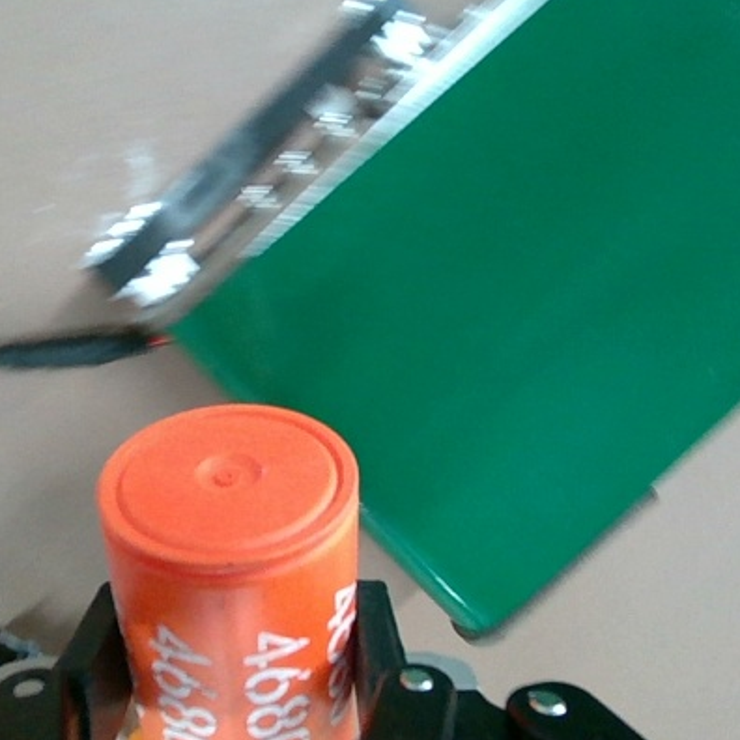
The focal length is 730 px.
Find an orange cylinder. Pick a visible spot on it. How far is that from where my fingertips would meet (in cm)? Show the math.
Where the fingertips would meet: pixel (244, 620), depth ≈ 16.4 cm
Orange cylinder: pixel (228, 501), depth ≈ 12.0 cm
Forward = object depth - fingertip depth = 12.0 - 16.4 = -4.4 cm
Right of the fingertips ≈ 0.0 cm
Down from the fingertips ≈ -3.7 cm
Straight-line distance = √(forward² + right² + down²) = √((-4.4)² + 0.0² + (-3.7)²) = 5.7 cm
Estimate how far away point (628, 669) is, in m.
0.350
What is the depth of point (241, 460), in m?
0.129
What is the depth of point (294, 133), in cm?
20.3
